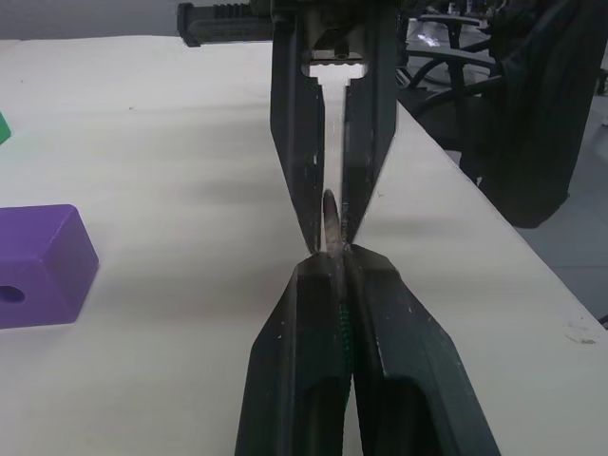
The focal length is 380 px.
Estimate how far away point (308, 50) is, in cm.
12.3
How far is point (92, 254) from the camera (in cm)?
13.9
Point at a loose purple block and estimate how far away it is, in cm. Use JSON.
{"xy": [38, 267], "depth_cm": 11.1}
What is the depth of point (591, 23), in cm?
73.5
